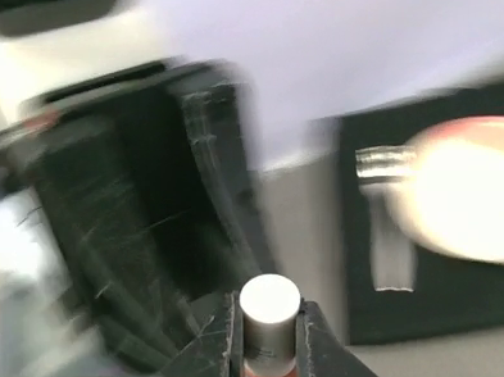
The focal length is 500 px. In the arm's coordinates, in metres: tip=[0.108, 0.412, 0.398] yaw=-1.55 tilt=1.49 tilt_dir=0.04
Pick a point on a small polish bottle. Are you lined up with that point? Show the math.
Small polish bottle: pixel (271, 296)
Where the gripper would land if lowered vertically: (275, 312)
Offset right in the image: about 0.005 m
Offset up in the image: about -0.006 m (measured in the arm's xy plane; from this camera angle, the point appears above the landing spot)
Image right, in the arm's axes = (cos(yaw), sin(yaw)) = (cos(-1.55), sin(-1.55)) = (0.021, -1.000)
Image up, in the arm's axes = (-sin(yaw), cos(yaw)) = (1.000, 0.021)
Move = offset right * image right + offset up * image up = 0.005 * (0.021, -1.000) + (-0.006) * (1.000, 0.021) = (-0.006, -0.005) m
New position = tip + move = (0.108, 0.412) + (-0.006, -0.005) = (0.102, 0.407) m
Length of the move = sqrt((-0.006)^2 + (-0.005)^2) = 0.008 m
Lined up (within 0.02 m)? 0.008 < 0.02, so yes
